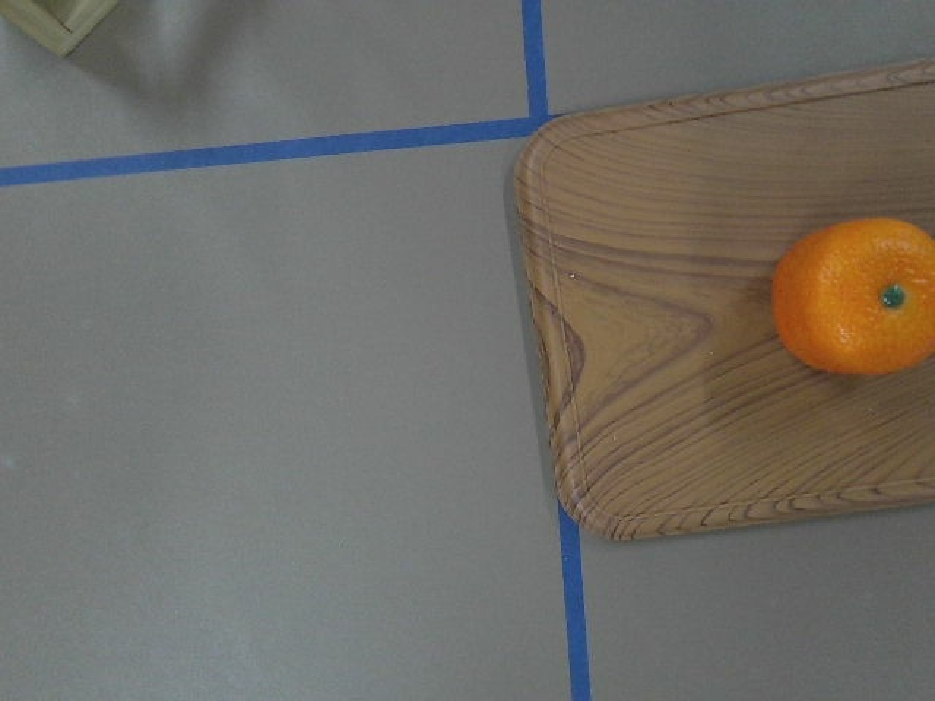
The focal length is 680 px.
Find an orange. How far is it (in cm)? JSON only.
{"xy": [855, 284], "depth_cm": 28.8}
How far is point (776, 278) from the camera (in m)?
0.322
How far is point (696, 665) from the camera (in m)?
0.352
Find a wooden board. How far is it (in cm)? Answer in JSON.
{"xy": [663, 208], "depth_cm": 34.1}
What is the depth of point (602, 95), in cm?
35.4
